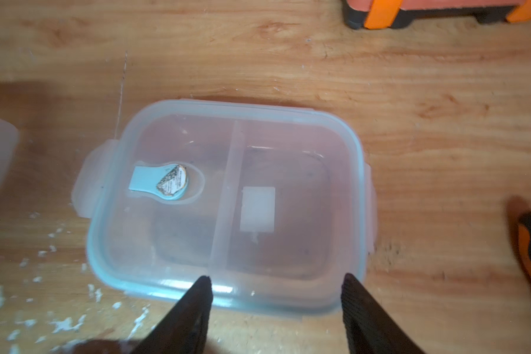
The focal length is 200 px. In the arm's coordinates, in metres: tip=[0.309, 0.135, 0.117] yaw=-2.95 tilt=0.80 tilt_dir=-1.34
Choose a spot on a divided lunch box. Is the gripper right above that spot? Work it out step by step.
Divided lunch box: pixel (226, 199)
Going straight down, the gripper lands at: (282, 266)
Offset right in the picture ≈ -0.061 m
Offset up in the picture ≈ 0.062 m
Picture right, in the arm's axes = (cos(yaw), sin(yaw)) = (cos(-2.95), sin(-2.95)) = (-0.982, -0.190)
Picture up, in the arm's axes = (-sin(yaw), cos(yaw)) = (0.190, -0.982)
Move = offset right × picture right + offset up × picture up = -0.061 × (-0.982, -0.190) + 0.062 × (0.190, -0.982) = (0.072, -0.049) m
New position = tip + move = (0.309, 0.135) + (0.072, -0.049) = (0.381, 0.086) m
Length of the move = √(0.072² + (-0.049)²) = 0.087 m
Lined up (within 0.02 m)? 0.087 ≥ 0.02, so no
